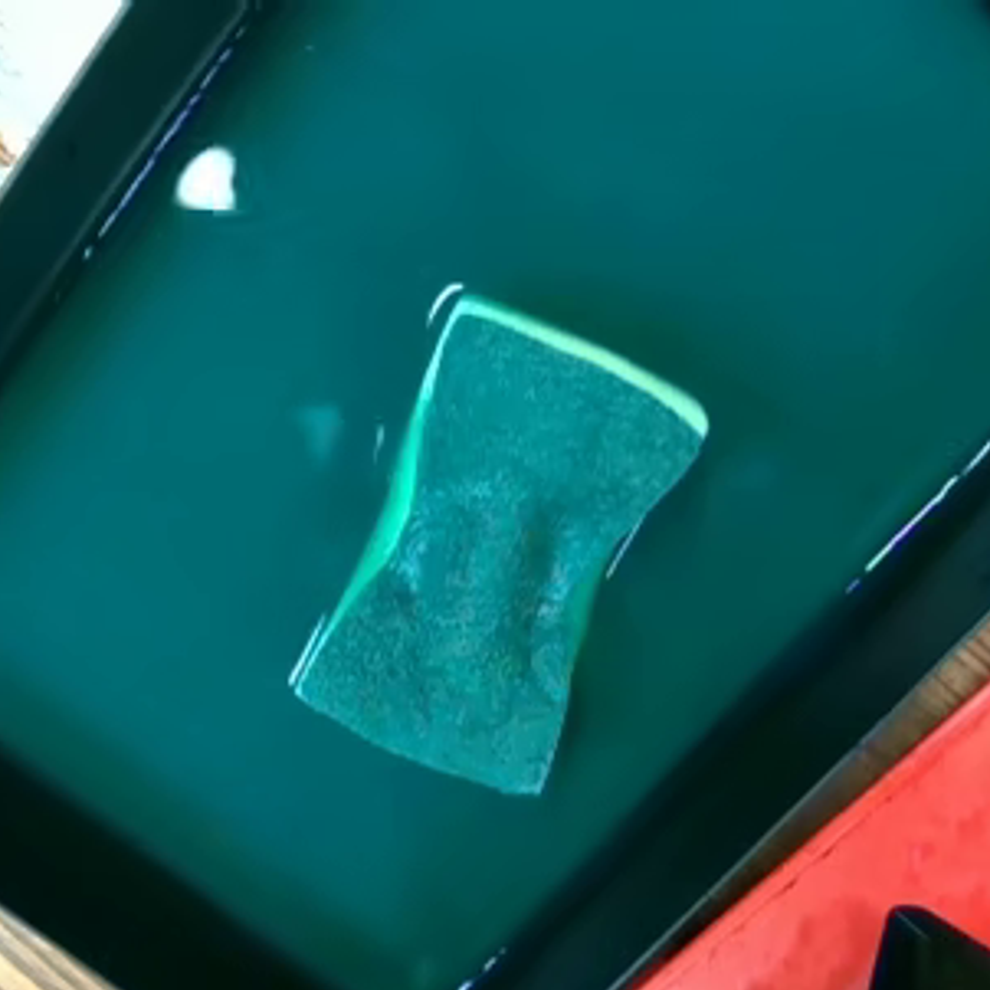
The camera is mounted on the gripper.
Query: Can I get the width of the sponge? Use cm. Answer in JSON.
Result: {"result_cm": 4.7}
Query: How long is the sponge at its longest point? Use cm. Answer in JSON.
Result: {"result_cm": 9.4}
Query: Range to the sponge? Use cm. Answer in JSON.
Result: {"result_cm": 21.2}
